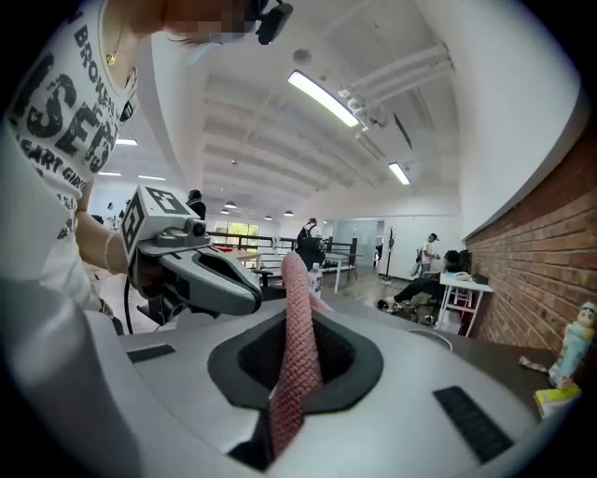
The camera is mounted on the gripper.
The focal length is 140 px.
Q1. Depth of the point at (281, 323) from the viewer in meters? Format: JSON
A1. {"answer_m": 0.08}

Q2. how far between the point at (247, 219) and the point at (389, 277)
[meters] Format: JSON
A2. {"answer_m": 5.99}

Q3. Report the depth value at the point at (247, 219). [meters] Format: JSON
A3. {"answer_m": 5.56}

